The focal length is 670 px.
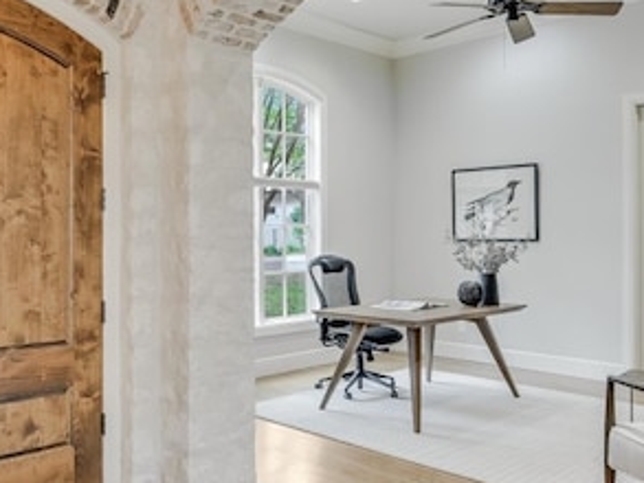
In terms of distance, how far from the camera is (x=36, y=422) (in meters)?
2.81

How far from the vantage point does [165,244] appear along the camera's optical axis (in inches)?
124

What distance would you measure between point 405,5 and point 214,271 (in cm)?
412

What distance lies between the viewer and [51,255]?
2.86 metres

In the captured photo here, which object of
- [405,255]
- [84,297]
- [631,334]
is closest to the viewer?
[84,297]

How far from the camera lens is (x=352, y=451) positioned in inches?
161

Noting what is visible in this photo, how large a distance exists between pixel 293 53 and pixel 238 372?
3997mm

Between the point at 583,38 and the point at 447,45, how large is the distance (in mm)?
1326

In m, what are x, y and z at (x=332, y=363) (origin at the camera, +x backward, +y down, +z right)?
(-6.72, 1.20, 0.06)

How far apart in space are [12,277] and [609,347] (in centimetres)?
532

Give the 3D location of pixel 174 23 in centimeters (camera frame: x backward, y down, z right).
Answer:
(-309, -104, -71)

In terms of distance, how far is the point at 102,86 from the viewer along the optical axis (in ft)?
9.89

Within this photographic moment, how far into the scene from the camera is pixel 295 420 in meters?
4.68

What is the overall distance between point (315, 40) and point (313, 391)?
343 cm

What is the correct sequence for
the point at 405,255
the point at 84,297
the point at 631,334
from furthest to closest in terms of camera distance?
the point at 405,255, the point at 631,334, the point at 84,297

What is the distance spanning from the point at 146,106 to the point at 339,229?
3992 millimetres

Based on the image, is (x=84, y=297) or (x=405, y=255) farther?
(x=405, y=255)

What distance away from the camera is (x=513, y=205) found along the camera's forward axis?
22.6 feet

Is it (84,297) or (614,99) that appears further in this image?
(614,99)

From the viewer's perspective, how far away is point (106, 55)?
3.03 metres

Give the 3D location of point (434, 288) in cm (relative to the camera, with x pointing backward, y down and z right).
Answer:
(-743, 50, 112)

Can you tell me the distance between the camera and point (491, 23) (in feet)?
22.0

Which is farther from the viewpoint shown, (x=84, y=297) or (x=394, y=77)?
(x=394, y=77)
